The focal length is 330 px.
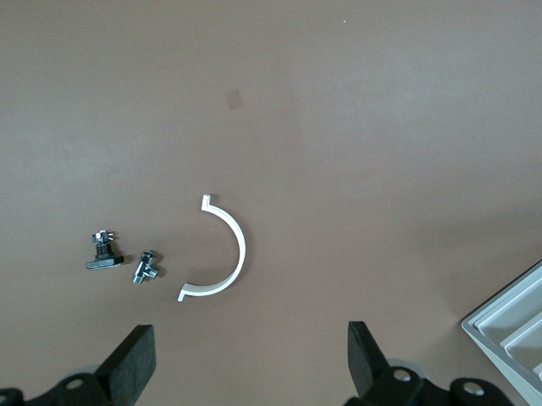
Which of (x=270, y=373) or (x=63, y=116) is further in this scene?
(x=270, y=373)

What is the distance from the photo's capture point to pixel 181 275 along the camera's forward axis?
584mm

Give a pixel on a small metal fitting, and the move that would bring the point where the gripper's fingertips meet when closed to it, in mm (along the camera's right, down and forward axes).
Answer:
[146,267], offset (-211, 44, 403)

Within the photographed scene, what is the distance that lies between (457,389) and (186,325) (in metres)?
0.57

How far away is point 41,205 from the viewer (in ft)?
1.87

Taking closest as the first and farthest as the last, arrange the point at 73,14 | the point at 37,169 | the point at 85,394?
the point at 85,394, the point at 73,14, the point at 37,169

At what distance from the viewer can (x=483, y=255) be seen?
22.48 inches

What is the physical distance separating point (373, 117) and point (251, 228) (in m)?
0.28

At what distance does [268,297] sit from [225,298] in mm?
76

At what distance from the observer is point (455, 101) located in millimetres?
535

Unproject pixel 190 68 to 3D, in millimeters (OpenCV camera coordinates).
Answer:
(-135, -225, 533)

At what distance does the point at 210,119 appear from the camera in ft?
1.79

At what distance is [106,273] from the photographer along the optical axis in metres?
0.58

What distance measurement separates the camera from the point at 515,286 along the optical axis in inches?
22.23

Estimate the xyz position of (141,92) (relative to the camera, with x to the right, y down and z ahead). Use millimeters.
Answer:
(-219, -189, 539)

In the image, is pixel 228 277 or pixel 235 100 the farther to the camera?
pixel 228 277

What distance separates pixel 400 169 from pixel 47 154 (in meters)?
0.60

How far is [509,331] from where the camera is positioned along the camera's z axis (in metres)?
0.55
